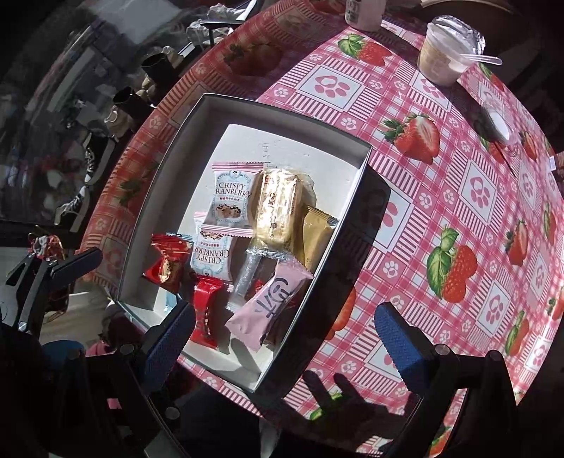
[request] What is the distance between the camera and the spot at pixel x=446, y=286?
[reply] 8.3in.
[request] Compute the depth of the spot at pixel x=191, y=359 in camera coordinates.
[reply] About 8.0in.
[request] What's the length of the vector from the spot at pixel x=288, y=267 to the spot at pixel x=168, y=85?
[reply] About 31.1in apart.
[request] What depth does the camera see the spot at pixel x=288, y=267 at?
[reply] Its depth is about 7.9in.
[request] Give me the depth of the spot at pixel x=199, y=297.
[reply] I'd estimate 8.5in.
